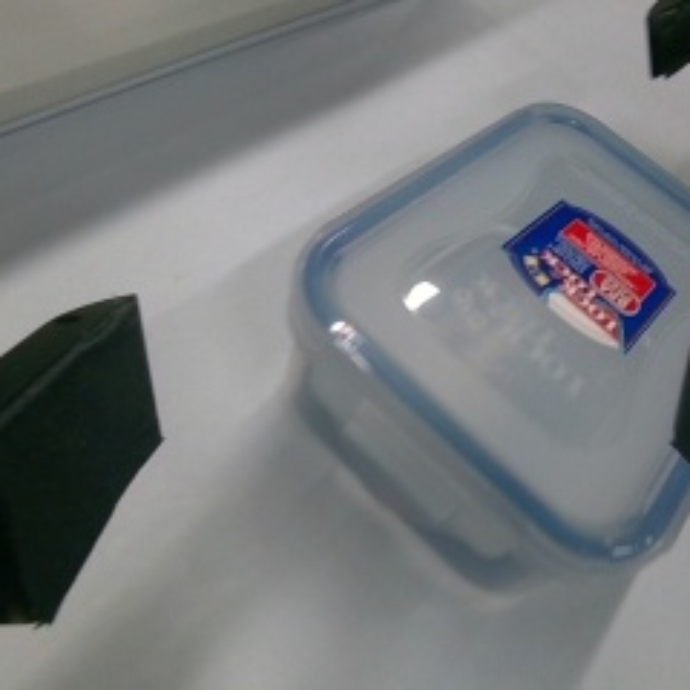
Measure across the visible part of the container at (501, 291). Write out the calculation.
True span ≈ 12.4 cm
Edges: (396, 511), (661, 171)
Span in pixels = sqrt((661 - 396)^2 + (511 - 171)^2) = 431 px
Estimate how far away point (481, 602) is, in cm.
15.2
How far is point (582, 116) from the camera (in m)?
0.19
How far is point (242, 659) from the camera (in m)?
0.13
